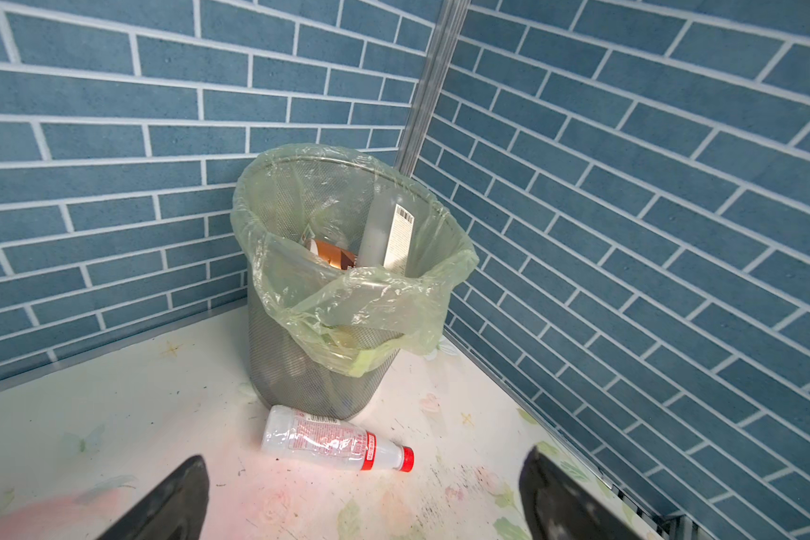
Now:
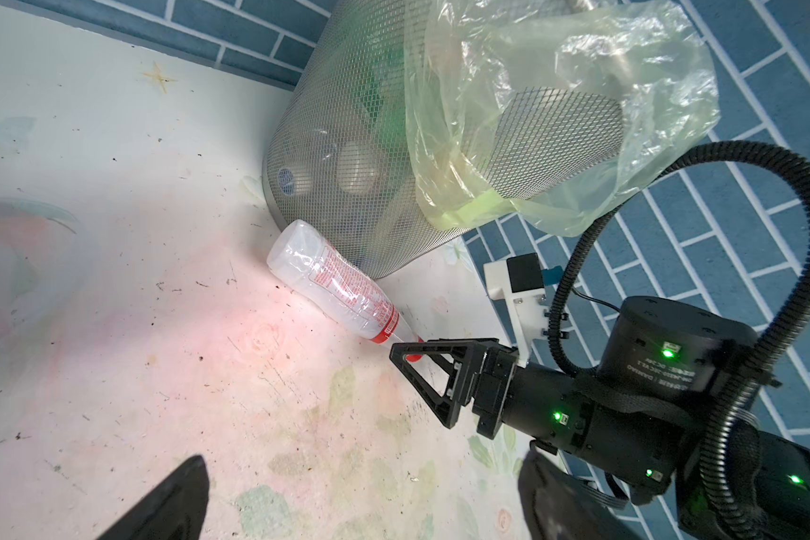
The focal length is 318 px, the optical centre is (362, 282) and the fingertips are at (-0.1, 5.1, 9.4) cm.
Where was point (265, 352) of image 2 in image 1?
[277, 519]
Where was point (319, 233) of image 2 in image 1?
[290, 408]
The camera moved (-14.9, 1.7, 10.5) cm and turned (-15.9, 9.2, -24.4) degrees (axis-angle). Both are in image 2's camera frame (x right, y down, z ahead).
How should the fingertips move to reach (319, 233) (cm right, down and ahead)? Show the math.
Same point in image 1: (290, 408)
Lens distortion: small
Without the rotation = (290, 408) rotated by (15.9, -9.2, 24.4) degrees = (212, 270)
Disparity in x = 212 - 319 = -107 px
Pixels from centre = 212 - 362 = -150 px
Depth = (focal length · move right - pixels from centre · move ahead) / disparity = (318 · (-14.9) - (-150) · 10.5) / (-107) = (-4738.2 - (-1575)) / (-107) = -3163.2 / (-107) = 29.6 cm
Right of the camera ≈ -4.0 cm
Down from the camera ≈ -4.3 cm
From the fingertips = (right, down, depth) - fingertips = (-4.0, -4.3, 29.6) - (-0.1, 5.1, 9.4) = (-3.9, -9.4, 20.2) cm
Between the fingers? no
